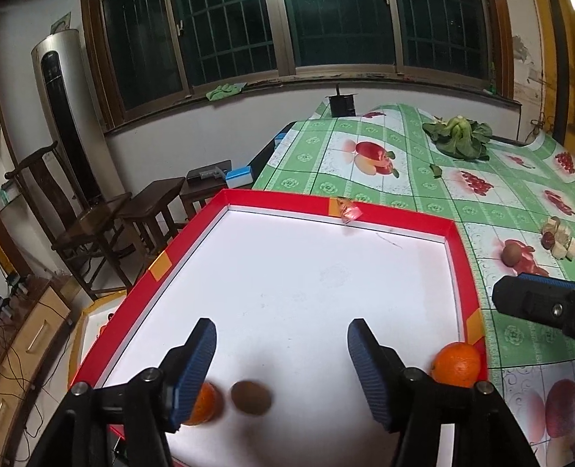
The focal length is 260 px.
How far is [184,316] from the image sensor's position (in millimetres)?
188

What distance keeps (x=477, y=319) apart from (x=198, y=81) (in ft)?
5.81

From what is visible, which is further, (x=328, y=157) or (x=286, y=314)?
(x=328, y=157)

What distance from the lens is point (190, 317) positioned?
0.19 metres

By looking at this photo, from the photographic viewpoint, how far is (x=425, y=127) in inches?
19.17

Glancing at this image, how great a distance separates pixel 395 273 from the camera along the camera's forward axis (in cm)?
20.8

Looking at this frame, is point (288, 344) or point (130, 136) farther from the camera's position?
point (130, 136)

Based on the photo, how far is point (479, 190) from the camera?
1.053 feet

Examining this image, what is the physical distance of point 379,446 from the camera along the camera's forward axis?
0.336 ft

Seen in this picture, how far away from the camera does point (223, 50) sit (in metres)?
1.29

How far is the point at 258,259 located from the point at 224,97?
1.30m

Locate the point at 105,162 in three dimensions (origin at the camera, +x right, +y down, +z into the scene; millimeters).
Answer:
(-1182, -495, 1365)

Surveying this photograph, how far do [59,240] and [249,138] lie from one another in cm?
123.4

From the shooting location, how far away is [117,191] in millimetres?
1499

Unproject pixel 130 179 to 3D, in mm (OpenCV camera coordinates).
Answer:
(-1185, -430, 1702)

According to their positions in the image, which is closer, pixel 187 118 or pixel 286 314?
pixel 286 314

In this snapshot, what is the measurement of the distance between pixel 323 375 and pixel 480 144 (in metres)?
0.54
